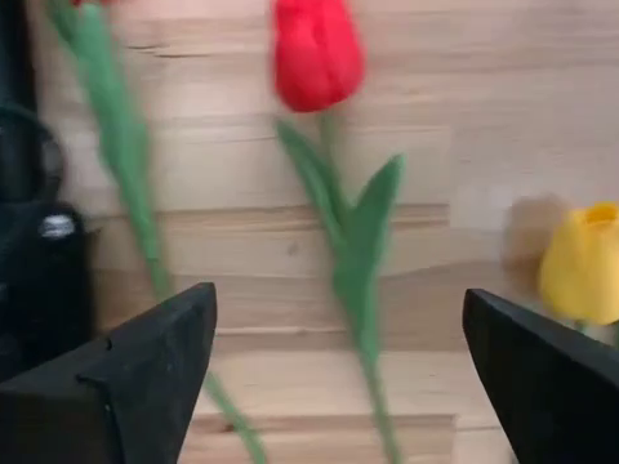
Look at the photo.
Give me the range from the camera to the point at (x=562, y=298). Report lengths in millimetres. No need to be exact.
160 millimetres
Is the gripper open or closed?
The gripper is open, with a wide gap between its two fingers.
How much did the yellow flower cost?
Can't tell from the photo.
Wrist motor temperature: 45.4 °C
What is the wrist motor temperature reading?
The wrist motor temperature reads 45.4 °C.
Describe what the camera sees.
Flowers with green stems and leaves lie on a light wooden surface, with a red tulip near the middle, part of another red flower at the top left and a yellow one at the right. A dark object runs along the left edge, and two black gripper fingers reach in from the bottom corners.
